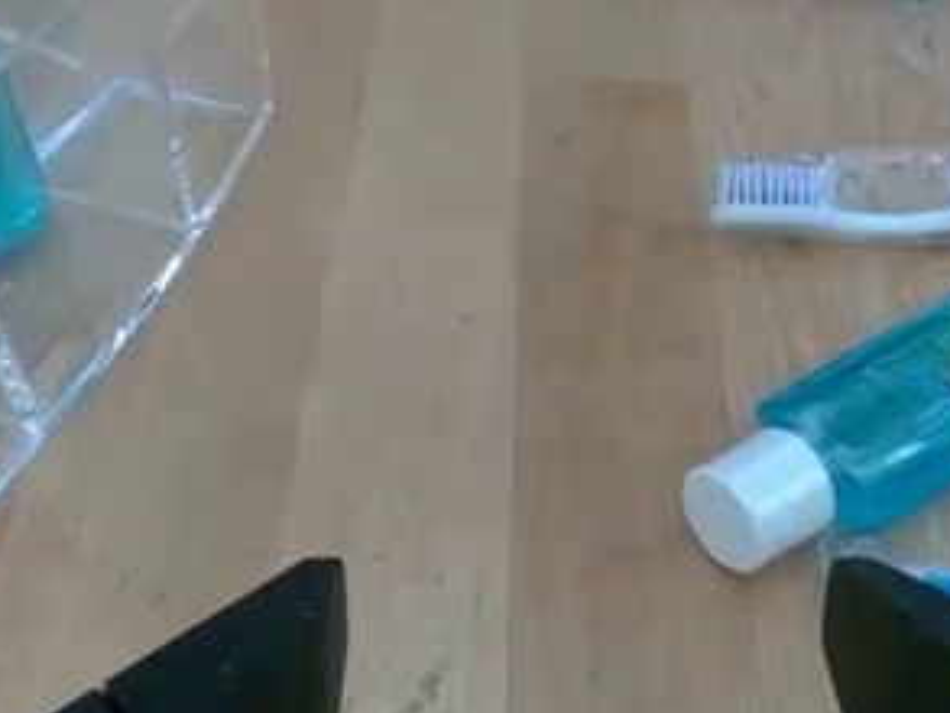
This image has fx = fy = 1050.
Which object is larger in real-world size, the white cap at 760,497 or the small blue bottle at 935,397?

the small blue bottle

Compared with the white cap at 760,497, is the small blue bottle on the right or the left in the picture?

right

